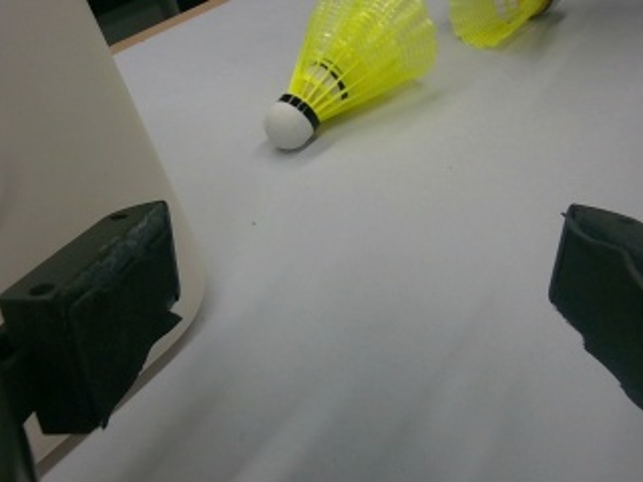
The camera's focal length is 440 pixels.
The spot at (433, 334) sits 151 millimeters from the camera.
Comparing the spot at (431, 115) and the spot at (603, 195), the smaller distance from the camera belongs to the spot at (603, 195).
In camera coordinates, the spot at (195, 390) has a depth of 151 millimeters.
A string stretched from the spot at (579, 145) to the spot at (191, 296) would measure 195 millimeters.
